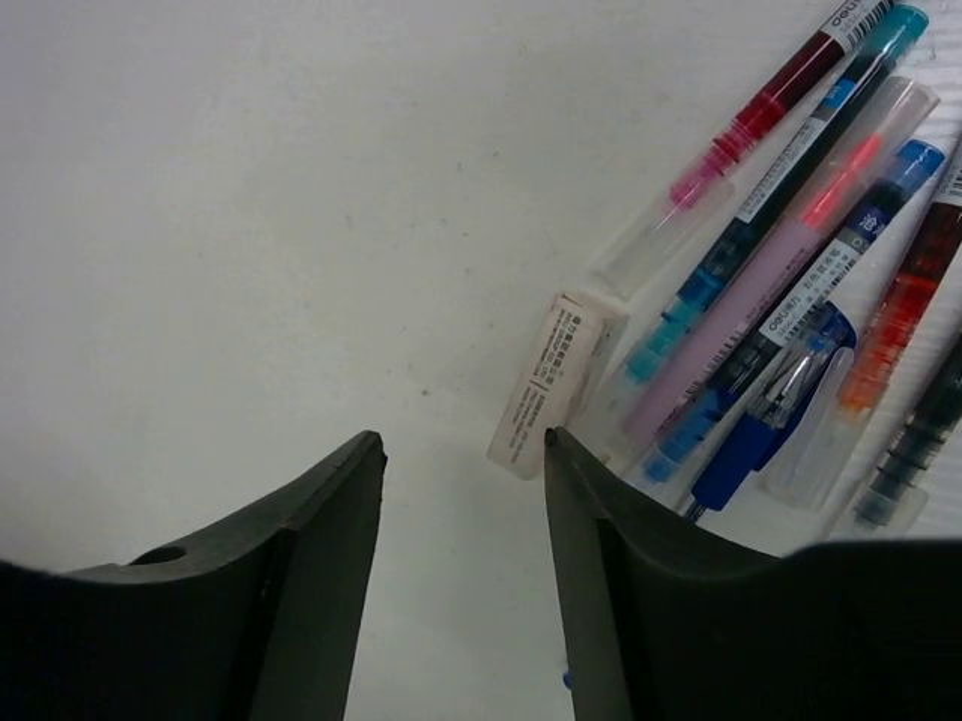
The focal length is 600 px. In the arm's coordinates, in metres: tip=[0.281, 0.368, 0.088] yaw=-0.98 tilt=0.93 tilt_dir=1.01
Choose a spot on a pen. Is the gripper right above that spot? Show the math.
Pen: at (917, 161)
Where the gripper would land: (511, 426)
Error right in the picture ≈ 0.099 m
Error up in the picture ≈ 0.067 m
Picture right, in the arm's axes = (cos(yaw), sin(yaw)) = (cos(-0.98), sin(-0.98)) = (0.557, -0.830)
Picture up, in the arm's axes = (-sin(yaw), cos(yaw)) = (0.830, 0.557)
Move = error right × picture right + error up × picture up = 0.099 × (0.557, -0.830) + 0.067 × (0.830, 0.557) = (0.111, -0.045) m
Goal = tip + move = (0.281, 0.368) + (0.111, -0.045) = (0.392, 0.323) m
Length of the move = √(0.111² + (-0.045)²) = 0.120 m
Lined up (within 0.02 m)? 0.120 ≥ 0.02, so no
